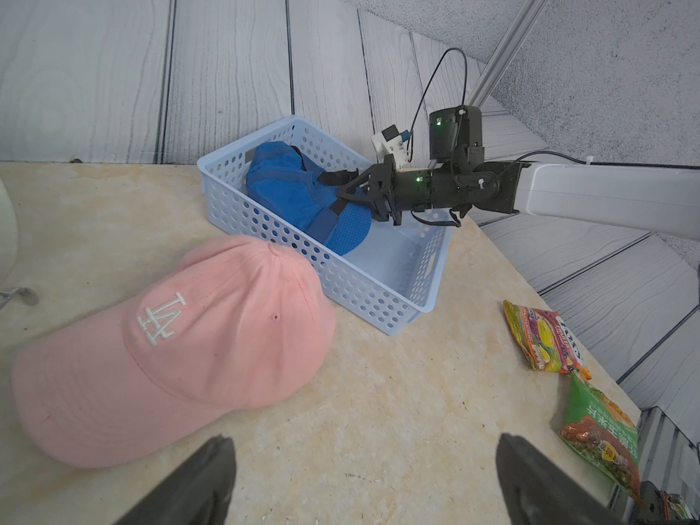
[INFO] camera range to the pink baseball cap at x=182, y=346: 228 millimetres.
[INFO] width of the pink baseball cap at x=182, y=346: 123 millimetres.
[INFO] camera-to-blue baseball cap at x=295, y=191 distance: 427 millimetres.
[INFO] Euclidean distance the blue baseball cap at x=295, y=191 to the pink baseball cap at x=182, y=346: 264 millimetres.
